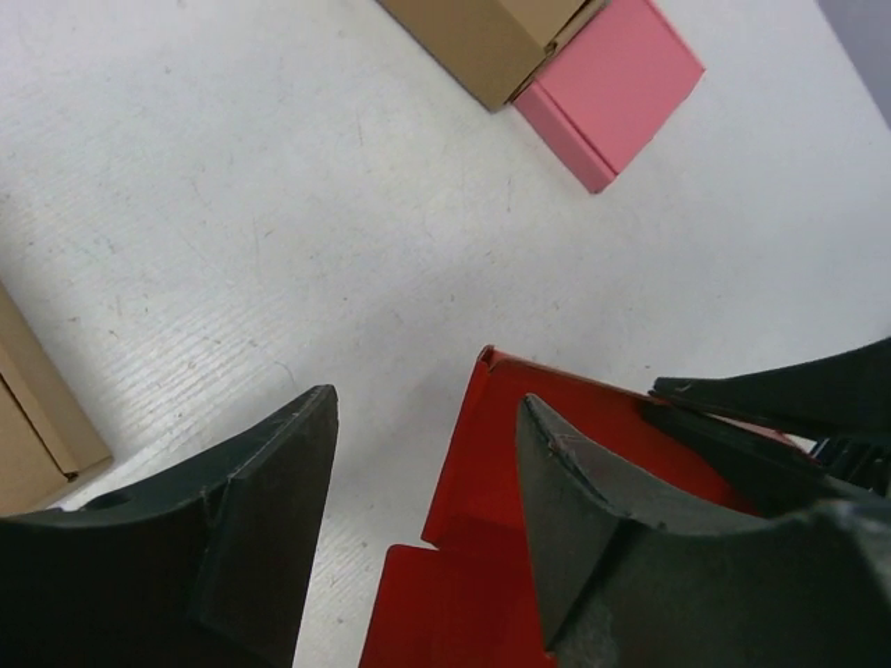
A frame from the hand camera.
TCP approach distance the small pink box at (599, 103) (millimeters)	258
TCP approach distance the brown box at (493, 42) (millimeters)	241
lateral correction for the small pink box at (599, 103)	right
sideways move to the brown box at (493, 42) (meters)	right by 0.03
